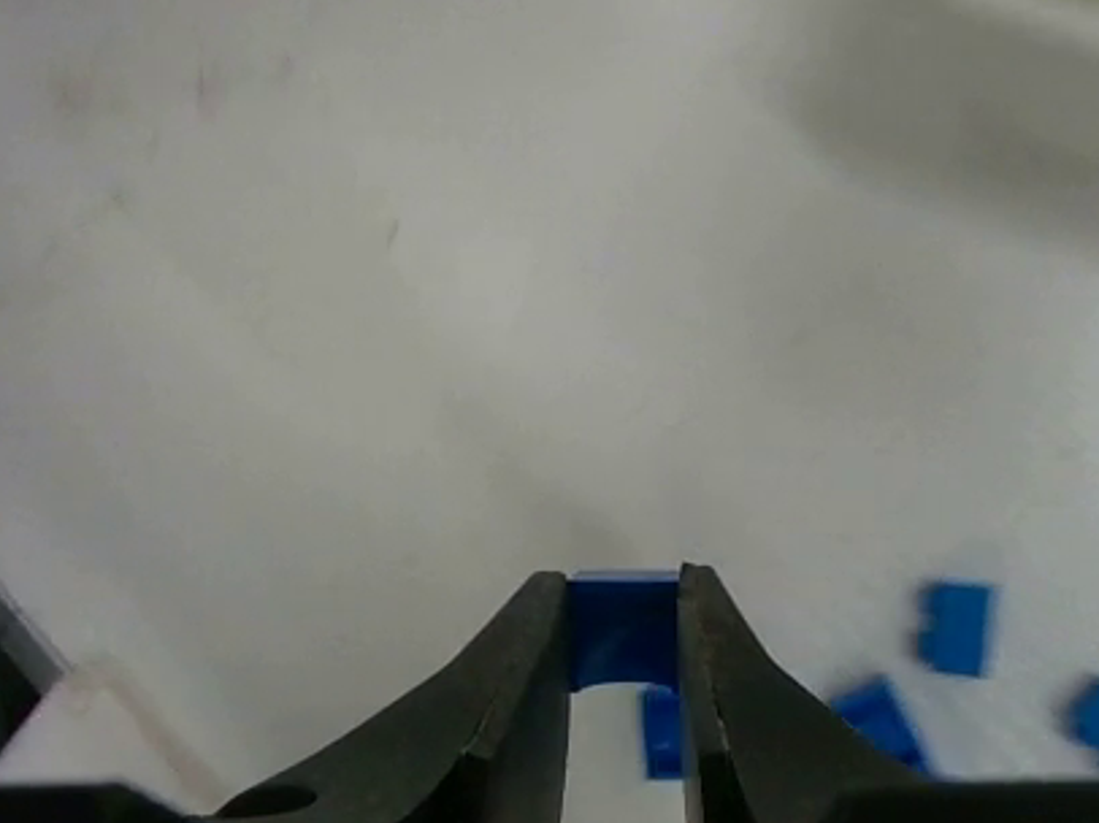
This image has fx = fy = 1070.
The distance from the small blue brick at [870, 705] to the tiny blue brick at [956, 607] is 2.3 centimeters.
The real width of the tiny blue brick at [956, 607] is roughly 1.1 centimeters.
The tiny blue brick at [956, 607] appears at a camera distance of 18.3 centimeters.
